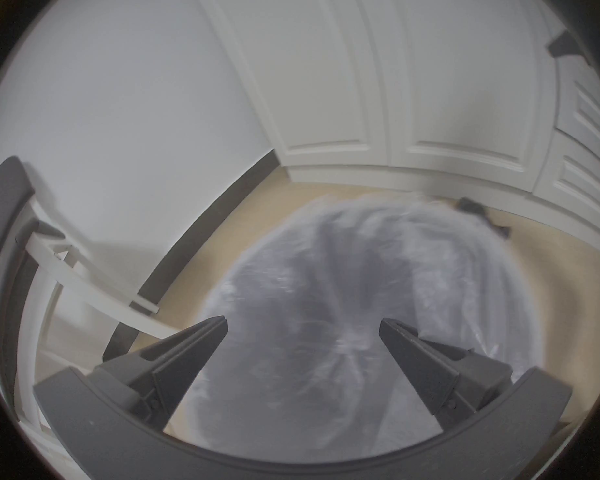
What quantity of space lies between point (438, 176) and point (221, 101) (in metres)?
0.82

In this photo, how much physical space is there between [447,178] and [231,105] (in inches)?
32.95

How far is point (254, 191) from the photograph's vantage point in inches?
30.54

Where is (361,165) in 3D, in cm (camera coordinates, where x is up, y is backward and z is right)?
(22.3, -46.0, 18.3)

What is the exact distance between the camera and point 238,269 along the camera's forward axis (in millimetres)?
134

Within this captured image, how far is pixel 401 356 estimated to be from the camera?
2.54 inches

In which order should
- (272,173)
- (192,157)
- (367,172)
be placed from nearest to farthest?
(367,172), (192,157), (272,173)

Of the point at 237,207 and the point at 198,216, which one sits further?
the point at 237,207

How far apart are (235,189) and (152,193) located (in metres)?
0.34

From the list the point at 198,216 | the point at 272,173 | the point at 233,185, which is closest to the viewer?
the point at 198,216

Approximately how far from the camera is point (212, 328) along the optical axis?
0.08 metres

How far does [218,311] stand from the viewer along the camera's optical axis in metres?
0.12

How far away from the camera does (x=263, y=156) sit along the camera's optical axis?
783 millimetres

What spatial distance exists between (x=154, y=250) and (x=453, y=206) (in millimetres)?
963

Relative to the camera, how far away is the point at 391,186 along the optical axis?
0.46 metres

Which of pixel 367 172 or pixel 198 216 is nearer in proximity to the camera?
pixel 367 172

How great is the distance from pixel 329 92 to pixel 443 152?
30.7 centimetres

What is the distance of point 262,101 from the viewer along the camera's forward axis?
0.42 m

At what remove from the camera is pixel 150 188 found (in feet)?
1.44

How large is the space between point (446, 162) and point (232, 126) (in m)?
0.78

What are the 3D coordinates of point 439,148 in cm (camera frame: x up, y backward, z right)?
(21.1, -28.6, 32.2)

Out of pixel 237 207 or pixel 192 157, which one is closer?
pixel 192 157

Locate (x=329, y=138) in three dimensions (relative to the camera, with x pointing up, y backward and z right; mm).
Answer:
(293, -435, 83)
